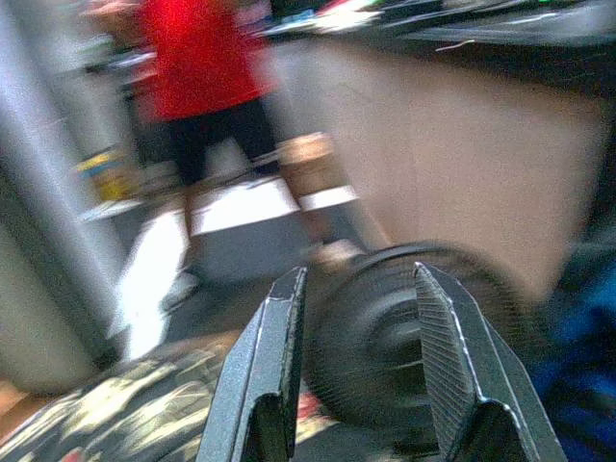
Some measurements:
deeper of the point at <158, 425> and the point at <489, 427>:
The point at <158, 425>.
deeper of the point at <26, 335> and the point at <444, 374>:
The point at <26, 335>.
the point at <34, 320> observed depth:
91.7 centimeters.
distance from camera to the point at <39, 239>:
94.2 centimeters.
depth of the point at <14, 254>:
89.1 centimeters.
